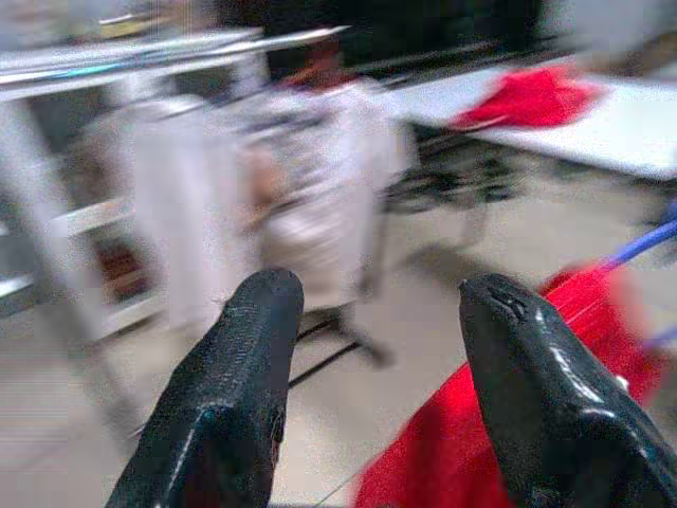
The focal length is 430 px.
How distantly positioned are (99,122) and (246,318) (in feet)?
3.111

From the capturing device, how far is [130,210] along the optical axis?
0.887 metres

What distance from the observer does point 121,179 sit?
2.868 ft

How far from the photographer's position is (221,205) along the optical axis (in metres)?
0.867

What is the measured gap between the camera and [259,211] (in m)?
0.871

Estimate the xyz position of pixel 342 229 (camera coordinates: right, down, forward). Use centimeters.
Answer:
(-0.1, -6.2, 98.3)

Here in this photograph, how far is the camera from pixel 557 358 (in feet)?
0.212

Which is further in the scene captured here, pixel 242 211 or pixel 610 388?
pixel 242 211

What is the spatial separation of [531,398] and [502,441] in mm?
15

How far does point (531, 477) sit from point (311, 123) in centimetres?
90.9

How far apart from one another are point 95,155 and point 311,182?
0.466m

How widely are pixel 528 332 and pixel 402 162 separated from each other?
1.027 meters

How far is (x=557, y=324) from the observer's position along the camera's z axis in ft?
0.236

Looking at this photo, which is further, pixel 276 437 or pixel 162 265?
pixel 162 265

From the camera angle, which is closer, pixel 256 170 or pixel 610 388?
pixel 610 388

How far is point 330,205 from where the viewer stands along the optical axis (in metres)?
0.951

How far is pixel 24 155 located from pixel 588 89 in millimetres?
1332

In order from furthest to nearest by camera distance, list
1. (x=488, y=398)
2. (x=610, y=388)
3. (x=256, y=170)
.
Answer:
(x=256, y=170) > (x=488, y=398) > (x=610, y=388)

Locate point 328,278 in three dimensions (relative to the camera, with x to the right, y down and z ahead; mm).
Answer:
(-35, 55, 1057)

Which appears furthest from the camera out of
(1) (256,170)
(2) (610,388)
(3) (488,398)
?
(1) (256,170)

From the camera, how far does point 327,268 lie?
1.031 meters

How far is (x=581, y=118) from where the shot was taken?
942 mm

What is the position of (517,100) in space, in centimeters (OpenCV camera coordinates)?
(37.8, -33.8, 92.1)
